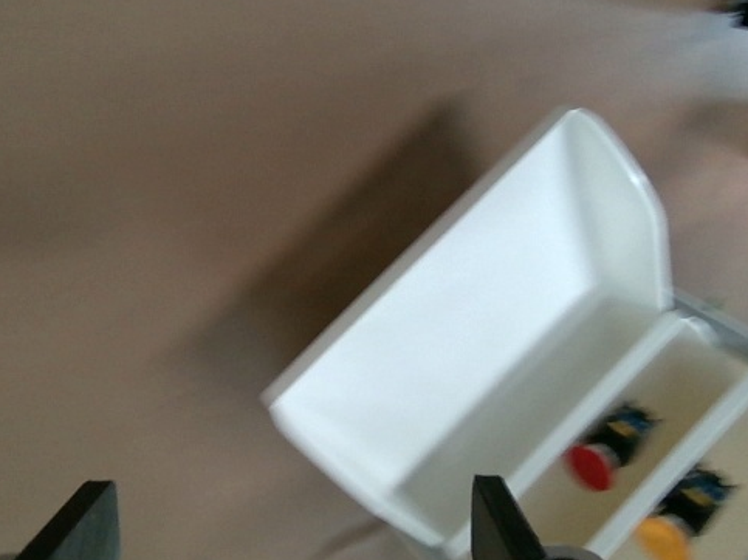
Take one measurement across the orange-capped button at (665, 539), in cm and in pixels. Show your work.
Actual span ≈ 3.0 cm
Edges: (653, 559), (677, 523)
Span in the image = √((677 − 653)² + (559 − 523)²) = 43 px
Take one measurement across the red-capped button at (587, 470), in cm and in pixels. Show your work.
Actual span ≈ 3.0 cm
Edges: (577, 481), (605, 453)
Span in the image = √((605 − 577)² + (481 − 453)²) = 40 px
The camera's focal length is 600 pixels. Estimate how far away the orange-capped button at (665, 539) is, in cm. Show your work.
Depth = focal length × actual span ÷ span in the image = 600 × 3.0 ÷ 43 = 41.9 cm
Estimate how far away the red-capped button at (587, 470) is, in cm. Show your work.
Depth = focal length × actual span ÷ span in the image = 600 × 3.0 ÷ 40 = 45.0 cm
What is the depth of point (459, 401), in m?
0.474
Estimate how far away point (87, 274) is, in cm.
33.1
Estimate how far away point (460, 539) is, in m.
0.432
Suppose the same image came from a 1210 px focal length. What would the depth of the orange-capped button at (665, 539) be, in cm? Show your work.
Depth = focal length × actual span ÷ span in the image = 1210 × 3.0 ÷ 43 = 84.4 cm
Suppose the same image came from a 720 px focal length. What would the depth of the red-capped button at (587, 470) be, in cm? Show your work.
Depth = focal length × actual span ÷ span in the image = 720 × 3.0 ÷ 40 = 54.0 cm
